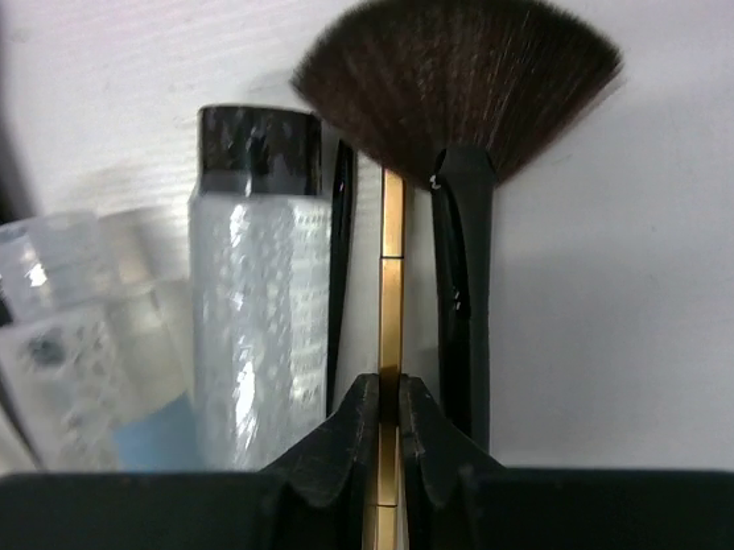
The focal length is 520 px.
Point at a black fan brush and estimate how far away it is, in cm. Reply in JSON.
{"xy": [460, 94], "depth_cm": 12.5}
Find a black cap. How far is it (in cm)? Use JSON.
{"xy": [260, 151], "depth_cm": 11.4}
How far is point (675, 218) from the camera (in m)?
0.138
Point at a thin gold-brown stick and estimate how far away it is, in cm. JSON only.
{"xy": [391, 249], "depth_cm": 13.7}
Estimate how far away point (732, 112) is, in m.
0.131
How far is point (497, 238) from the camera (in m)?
0.143
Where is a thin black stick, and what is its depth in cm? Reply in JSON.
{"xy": [341, 249], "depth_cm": 13.9}
